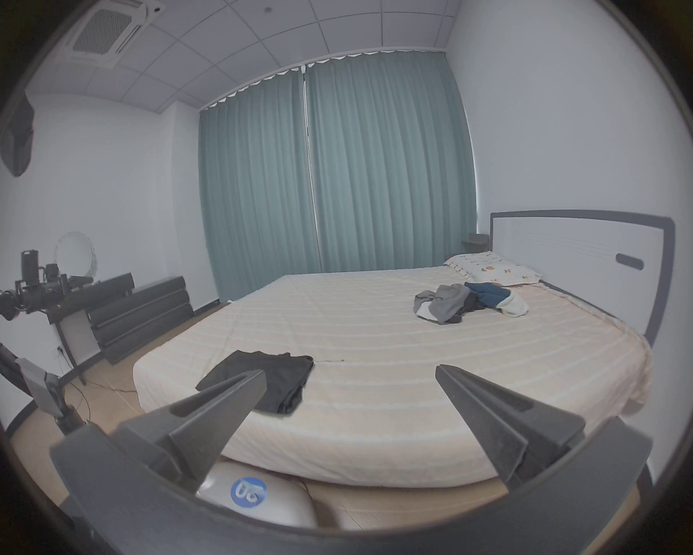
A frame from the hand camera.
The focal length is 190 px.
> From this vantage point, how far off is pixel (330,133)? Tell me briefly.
Looks like 5 feet.
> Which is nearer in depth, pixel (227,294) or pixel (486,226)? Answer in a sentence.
Pixel (486,226) is closer.
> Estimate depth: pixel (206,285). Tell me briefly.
7 feet.
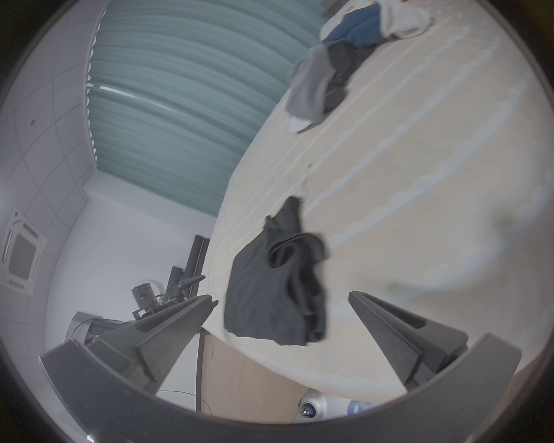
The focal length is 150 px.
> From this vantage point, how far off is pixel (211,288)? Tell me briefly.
Looks like 2 feet.
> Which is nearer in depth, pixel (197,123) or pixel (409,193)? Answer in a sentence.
Pixel (409,193) is closer.
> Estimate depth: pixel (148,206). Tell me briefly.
7 feet.
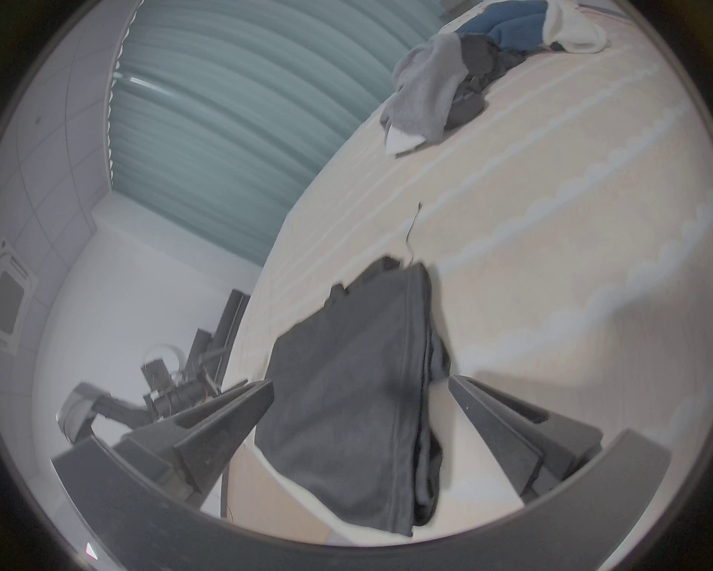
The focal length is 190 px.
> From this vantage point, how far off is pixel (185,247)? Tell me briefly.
Looks like 6 feet.
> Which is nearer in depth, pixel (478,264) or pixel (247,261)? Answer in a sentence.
Pixel (478,264) is closer.
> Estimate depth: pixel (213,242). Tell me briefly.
7 feet.
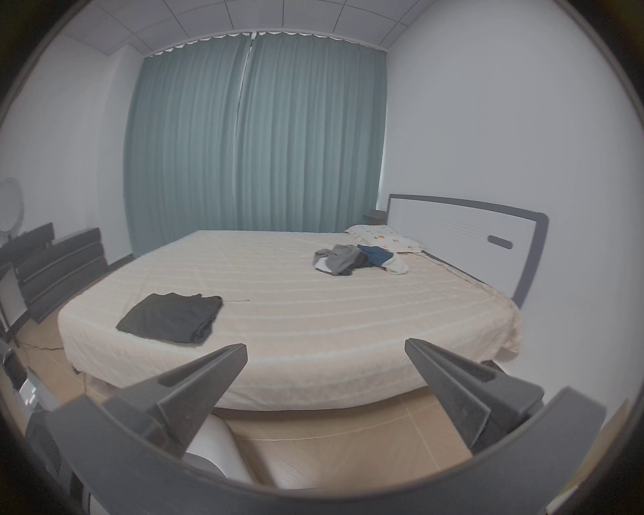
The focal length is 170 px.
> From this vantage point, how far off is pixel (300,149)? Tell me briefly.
Looks like 6 feet.
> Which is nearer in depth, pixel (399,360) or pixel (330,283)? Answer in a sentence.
Pixel (399,360) is closer.
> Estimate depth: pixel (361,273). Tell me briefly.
3 feet.
